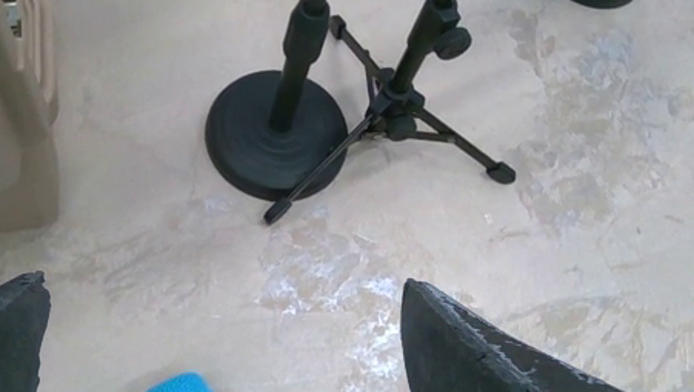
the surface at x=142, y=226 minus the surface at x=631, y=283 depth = -3.0 inches
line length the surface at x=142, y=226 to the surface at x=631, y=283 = 14.5 inches
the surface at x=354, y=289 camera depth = 18.6 inches
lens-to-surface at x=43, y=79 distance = 11.5 inches
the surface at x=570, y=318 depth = 19.9 inches
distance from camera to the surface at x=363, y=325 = 18.2 inches
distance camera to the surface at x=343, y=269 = 18.8 inches
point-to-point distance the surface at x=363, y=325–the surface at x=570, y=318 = 6.1 inches
